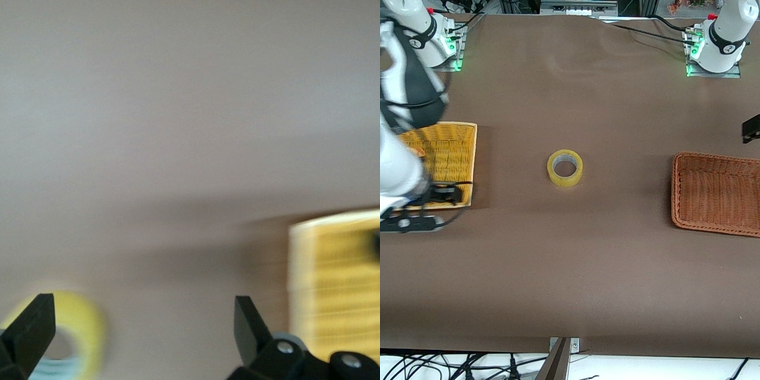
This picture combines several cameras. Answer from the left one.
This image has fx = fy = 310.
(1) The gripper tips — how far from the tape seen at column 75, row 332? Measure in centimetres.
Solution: 24.0 cm
